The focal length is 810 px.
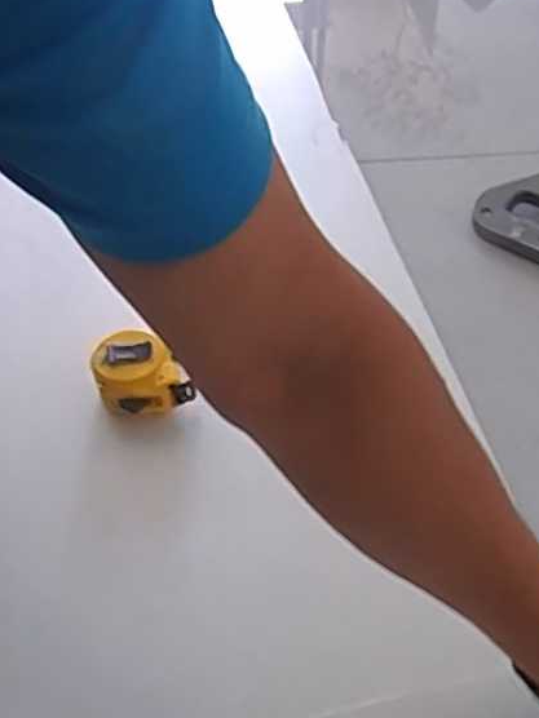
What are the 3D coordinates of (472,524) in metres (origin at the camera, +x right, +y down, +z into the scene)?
(0.091, 0.074, 0.365)

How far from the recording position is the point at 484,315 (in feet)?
2.163

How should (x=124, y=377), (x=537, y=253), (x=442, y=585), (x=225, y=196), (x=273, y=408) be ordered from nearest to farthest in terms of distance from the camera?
(x=225, y=196) < (x=273, y=408) < (x=442, y=585) < (x=124, y=377) < (x=537, y=253)

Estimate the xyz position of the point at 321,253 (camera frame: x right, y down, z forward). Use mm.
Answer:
(20, -41, 310)

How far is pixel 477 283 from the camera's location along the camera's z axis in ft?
2.291

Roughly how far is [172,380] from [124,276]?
0.303 metres

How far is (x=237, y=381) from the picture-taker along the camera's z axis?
32.6 centimetres

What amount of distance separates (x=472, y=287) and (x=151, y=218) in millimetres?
498

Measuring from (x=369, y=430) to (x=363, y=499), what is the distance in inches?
1.51

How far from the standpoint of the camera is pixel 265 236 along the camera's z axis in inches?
11.21

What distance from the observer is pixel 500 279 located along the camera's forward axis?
2.325 ft

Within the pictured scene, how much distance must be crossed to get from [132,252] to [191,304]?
40mm

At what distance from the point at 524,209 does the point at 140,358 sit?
0.380 m

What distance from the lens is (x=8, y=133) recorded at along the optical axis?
0.785 feet

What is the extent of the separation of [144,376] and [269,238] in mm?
326

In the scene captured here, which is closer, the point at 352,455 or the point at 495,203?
the point at 352,455

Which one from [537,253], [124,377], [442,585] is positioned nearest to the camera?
[442,585]

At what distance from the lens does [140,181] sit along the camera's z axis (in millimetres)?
233

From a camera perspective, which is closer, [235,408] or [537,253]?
[235,408]

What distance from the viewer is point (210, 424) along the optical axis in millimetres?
614

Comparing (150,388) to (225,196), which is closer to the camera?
(225,196)

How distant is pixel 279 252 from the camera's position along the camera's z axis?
29.0 centimetres

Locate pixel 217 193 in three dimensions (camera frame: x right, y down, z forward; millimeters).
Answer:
(-16, -52, 251)
